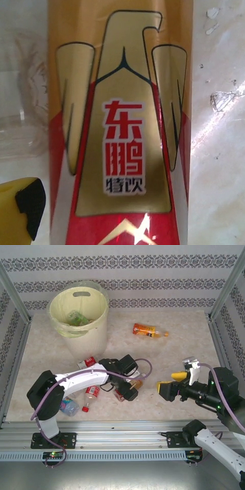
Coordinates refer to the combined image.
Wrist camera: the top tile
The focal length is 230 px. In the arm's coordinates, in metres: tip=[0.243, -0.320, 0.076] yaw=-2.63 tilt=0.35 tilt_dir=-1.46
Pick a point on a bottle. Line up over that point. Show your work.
Bottle: pixel (119, 111)
Where the gripper would land: (151, 191)
Offset right in the picture ≈ -0.013 m
Offset up in the picture ≈ 0.032 m
Picture right, in the arm's axes = (cos(yaw), sin(yaw)) = (cos(-2.63), sin(-2.63)) = (-0.872, -0.490)
Picture up, in the arm's axes = (-sin(yaw), cos(yaw)) = (0.490, -0.872)
Move = offset right × picture right + offset up × picture up = -0.013 × (-0.872, -0.490) + 0.032 × (0.490, -0.872) = (0.027, -0.022) m
Goal = tip + move = (0.243, -0.320) + (0.027, -0.022) = (0.270, -0.342) m
Distance to move = √(0.027² + (-0.022)²) = 0.035 m
Lined up to begin with (within 0.02 m)? 0.035 ≥ 0.02, so no
